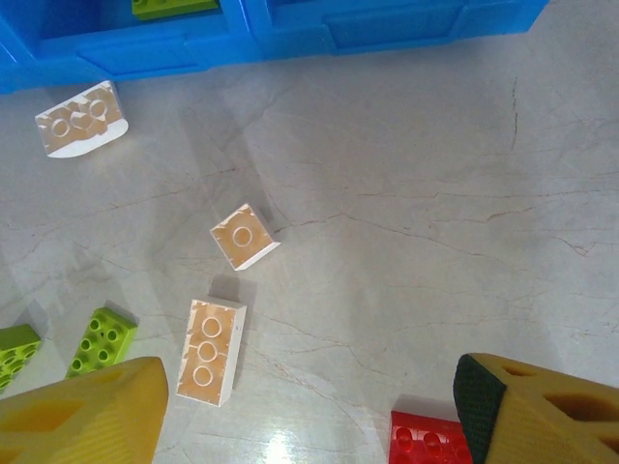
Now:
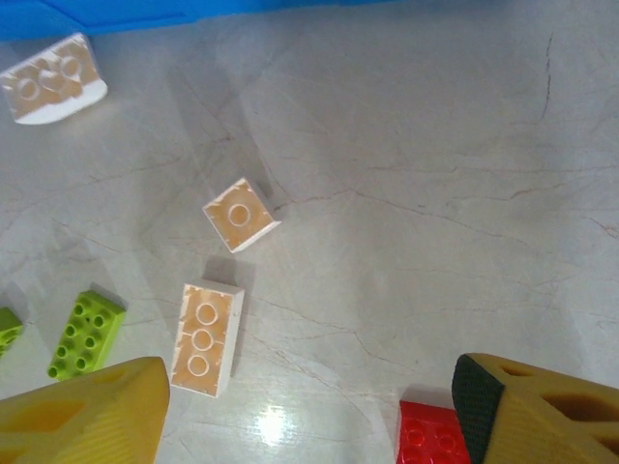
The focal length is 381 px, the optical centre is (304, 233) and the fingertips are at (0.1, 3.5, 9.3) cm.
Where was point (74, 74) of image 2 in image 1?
[101, 115]
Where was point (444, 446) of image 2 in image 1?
[432, 453]
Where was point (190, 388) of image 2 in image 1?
[194, 397]
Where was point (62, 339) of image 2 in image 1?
[77, 353]
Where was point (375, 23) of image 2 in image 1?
[363, 69]
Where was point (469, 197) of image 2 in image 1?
[450, 220]
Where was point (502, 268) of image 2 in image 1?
[482, 284]
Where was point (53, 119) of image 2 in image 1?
[80, 153]
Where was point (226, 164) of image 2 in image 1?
[232, 192]
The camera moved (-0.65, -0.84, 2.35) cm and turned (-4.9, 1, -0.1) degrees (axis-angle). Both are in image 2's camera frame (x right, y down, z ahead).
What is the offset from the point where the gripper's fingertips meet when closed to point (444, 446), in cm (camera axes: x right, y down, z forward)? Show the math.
Match in image 1: (432, 453)
Lens distortion: small
With the camera's turn undone = (432, 453) rotated by (4.9, -1, 0.1) degrees = (419, 411)
Parallax in y = 411 − 446 = -35 px
Pixels from centre = 411 − 233 = 178 px
Depth = (focal length × move down − pixels from centre × move ahead) / parallax = (381 × (-0.84) − 178 × 2.35) / (-35) = (-320.04 − 418.3) / (-35) = -738.34 / (-35) = 21.1 cm
Right of the camera = (x − centre x) × depth / focal length = (444 − 304) × 21.1 / 381 = 7.8 cm
Down from the camera = (y − centre y) × depth / focal length = (446 − 233) × 21.1 / 381 = 11.8 cm
From the fingertips = (right, down, depth) − fingertips = (7.8, 11.8, 21.1) − (0.1, 3.5, 9.3) = (7.7, 8.3, 11.8) cm
Between the fingers? no
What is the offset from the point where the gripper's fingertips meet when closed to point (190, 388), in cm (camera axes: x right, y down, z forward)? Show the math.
Match in image 1: (194, 397)
Lens distortion: small
With the camera's turn undone = (194, 397) rotated by (4.9, -1, 0.1) degrees = (190, 360)
Parallax in y = 360 − 388 = -28 px
Pixels from centre = 360 − 233 = 127 px
Depth = (focal length × move down − pixels from centre × move ahead) / parallax = (381 × (-0.84) − 127 × 2.35) / (-28) = (-320.04 − 298.45) / (-28) = -618.49 / (-28) = 22.1 cm
Right of the camera = (x − centre x) × depth / focal length = (190 − 304) × 22.1 / 381 = -6.6 cm
Down from the camera = (y − centre y) × depth / focal length = (388 − 233) × 22.1 / 381 = 9.0 cm
From the fingertips = (right, down, depth) − fingertips = (-6.6, 9.0, 22.1) − (0.1, 3.5, 9.3) = (-6.7, 5.5, 12.8) cm
Between the fingers? no
